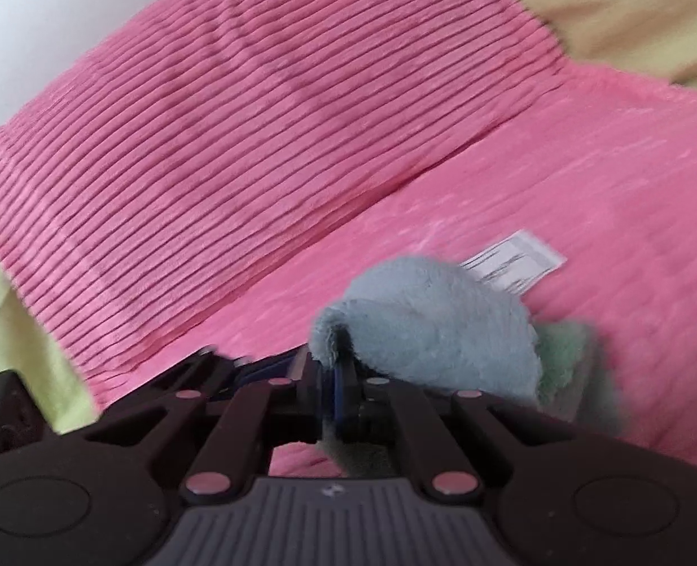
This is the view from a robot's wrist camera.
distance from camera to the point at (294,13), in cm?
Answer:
~48.0 centimetres.
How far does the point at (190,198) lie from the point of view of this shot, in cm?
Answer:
~50.7 centimetres.
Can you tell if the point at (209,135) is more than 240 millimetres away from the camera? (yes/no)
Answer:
Yes.
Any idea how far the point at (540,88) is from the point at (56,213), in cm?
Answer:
~69.7 centimetres.
